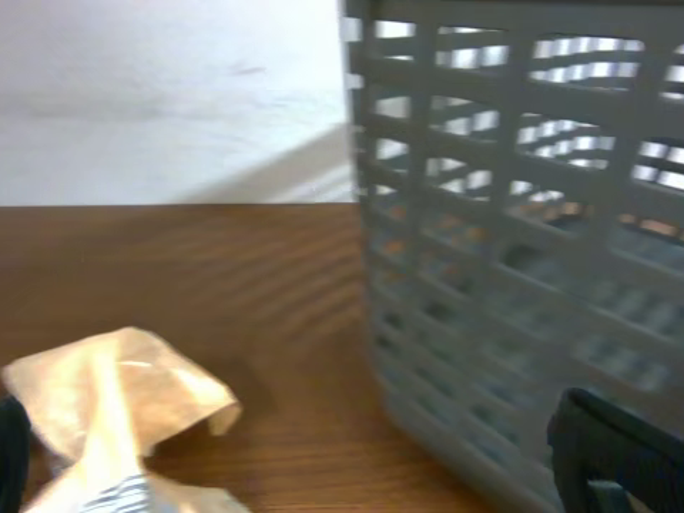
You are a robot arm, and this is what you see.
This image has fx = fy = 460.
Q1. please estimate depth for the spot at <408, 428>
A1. 288 millimeters

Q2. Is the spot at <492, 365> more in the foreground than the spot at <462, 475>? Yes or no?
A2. yes

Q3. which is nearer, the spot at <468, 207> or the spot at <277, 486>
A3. the spot at <468, 207>

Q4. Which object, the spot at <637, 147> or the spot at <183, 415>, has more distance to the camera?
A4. the spot at <183, 415>

